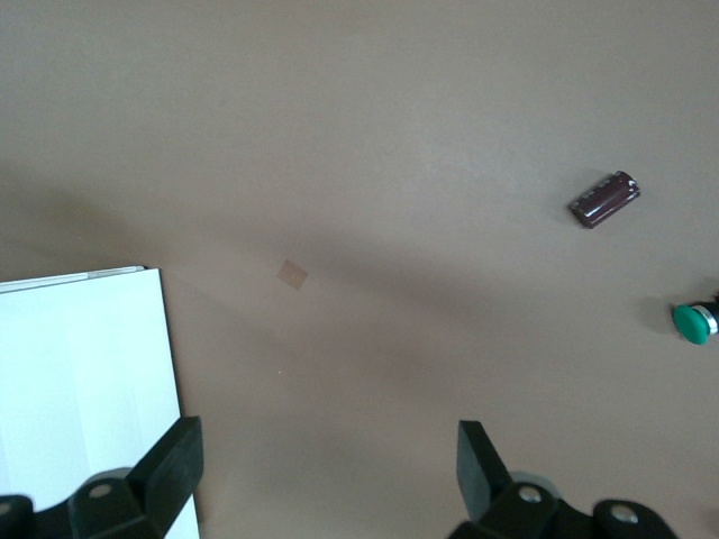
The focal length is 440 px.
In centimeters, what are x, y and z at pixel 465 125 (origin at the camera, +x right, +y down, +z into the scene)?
(10.2, -14.4, 42.8)

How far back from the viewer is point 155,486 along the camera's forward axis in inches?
4.59

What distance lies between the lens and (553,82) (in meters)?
0.408

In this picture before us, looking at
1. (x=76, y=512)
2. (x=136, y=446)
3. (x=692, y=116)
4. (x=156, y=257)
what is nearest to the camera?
(x=76, y=512)

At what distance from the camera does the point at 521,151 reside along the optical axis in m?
0.422

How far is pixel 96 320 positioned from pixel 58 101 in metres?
0.288

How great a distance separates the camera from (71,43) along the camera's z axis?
0.491 metres

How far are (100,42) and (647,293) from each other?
64.1 centimetres

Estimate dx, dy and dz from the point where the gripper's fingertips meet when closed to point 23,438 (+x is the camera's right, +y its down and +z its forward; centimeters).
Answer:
(-23.9, 6.4, 15.4)

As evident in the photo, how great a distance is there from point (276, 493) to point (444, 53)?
529mm

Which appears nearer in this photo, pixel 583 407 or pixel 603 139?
pixel 603 139

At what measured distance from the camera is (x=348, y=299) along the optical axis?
0.475m

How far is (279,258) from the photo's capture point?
483 millimetres

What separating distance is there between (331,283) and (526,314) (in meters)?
0.206

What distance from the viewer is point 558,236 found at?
0.426 meters

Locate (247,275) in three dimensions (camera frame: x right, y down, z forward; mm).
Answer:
(-130, 5, 493)

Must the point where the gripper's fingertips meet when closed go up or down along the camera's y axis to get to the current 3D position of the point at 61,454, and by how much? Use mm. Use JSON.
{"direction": "down", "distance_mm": 88}

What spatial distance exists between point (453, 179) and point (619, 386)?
0.885 ft

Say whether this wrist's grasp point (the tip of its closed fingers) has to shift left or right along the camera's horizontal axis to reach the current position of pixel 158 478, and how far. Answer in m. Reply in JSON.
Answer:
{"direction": "left", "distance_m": 0.045}

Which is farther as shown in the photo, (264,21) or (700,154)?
(264,21)

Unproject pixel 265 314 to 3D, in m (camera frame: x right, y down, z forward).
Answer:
(-0.110, 0.050, 0.496)

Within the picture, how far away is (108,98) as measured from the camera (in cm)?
49.3

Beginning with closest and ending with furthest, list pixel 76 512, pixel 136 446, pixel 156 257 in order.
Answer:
pixel 76 512, pixel 136 446, pixel 156 257

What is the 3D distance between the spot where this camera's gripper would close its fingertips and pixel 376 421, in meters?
0.345

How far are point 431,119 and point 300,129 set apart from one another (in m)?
0.137

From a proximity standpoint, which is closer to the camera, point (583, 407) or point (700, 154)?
point (700, 154)

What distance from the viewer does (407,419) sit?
1.583 ft
